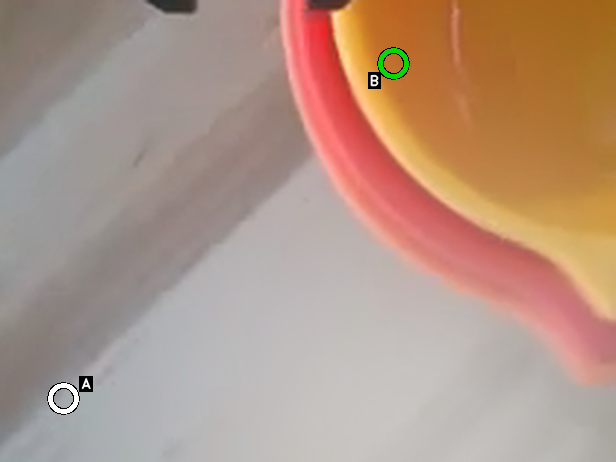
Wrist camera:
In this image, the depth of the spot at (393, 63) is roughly 0.129 m.
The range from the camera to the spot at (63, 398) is 0.195 m.
